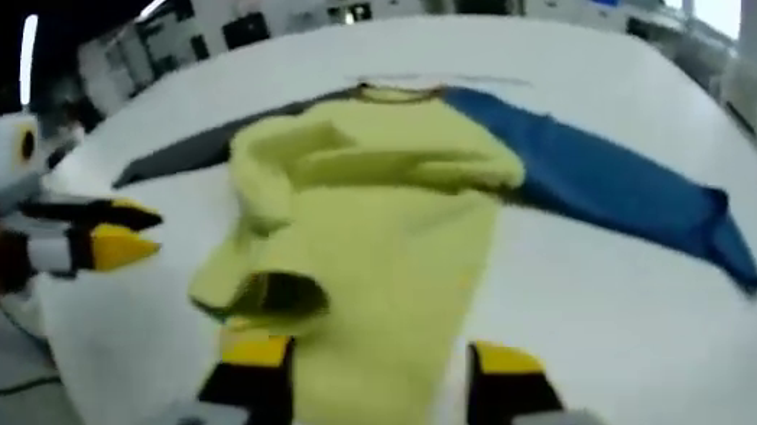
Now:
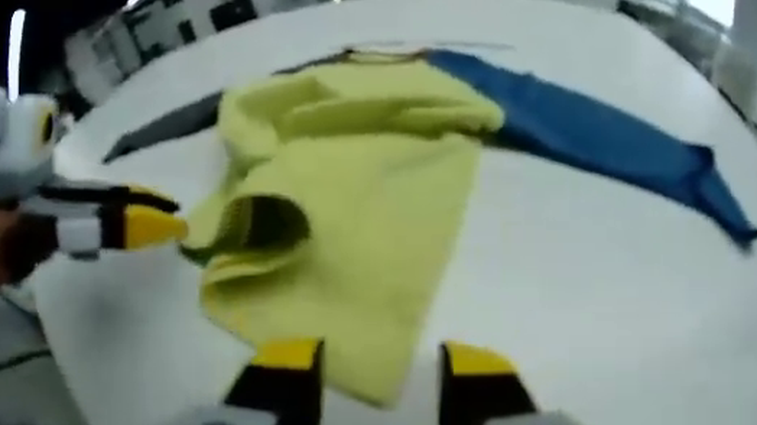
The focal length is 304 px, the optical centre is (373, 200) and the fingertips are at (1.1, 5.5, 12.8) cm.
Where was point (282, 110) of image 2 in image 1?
[296, 156]
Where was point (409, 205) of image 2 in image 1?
[427, 270]
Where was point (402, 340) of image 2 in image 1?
[419, 406]
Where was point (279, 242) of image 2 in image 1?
[296, 305]
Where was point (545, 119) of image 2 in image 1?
[563, 170]
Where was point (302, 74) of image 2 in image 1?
[317, 115]
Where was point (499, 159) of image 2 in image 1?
[517, 217]
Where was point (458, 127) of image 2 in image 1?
[476, 184]
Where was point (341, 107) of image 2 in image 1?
[358, 157]
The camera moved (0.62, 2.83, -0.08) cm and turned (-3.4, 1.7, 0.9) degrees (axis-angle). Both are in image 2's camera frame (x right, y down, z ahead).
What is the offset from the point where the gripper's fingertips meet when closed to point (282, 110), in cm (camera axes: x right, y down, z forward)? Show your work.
In image 1: (296, 156)
Lens distortion: too large to triangulate
Depth ≈ 27.0 cm
Right of the camera ≈ -8.7 cm
Down from the camera ≈ -8.6 cm
Offset = (right, down, depth) - fingertips = (-8.7, -8.6, 27.0) - (1.1, 5.5, 12.8) = (-9.8, -14.1, 14.2) cm
If I closed now, would that point be between the fingertips? no
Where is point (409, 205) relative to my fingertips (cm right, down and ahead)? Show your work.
In image 1: (427, 270)
Lens distortion: small
With the camera's turn undone = (427, 270) rotated by (3.4, -1.7, -0.9) degrees = (418, 250)
Shift in y = 250 - 205 = 45 px
Pixels from centre = 250 - 200 = 50 px
Depth = (focal length * move down - pixels from centre * move ahead) / shift = (304 * 2.83 - 50 * (-0.08)) / 45 = (860.32 - (-4)) / 45 = 864.32 / 45 = 19.2 cm
Right of the camera = (x - centre x) * depth / focal length = (409 - 373) * 19.2 / 304 = 2.3 cm
Down from the camera = (y - centre y) * depth / focal length = (205 - 200) * 19.2 / 304 = 0.3 cm
Offset = (right, down, depth) - fingertips = (2.3, 0.3, 19.2) - (1.1, 5.5, 12.8) = (1.2, -5.2, 6.4) cm
If I closed now, would that point be between the fingertips? no
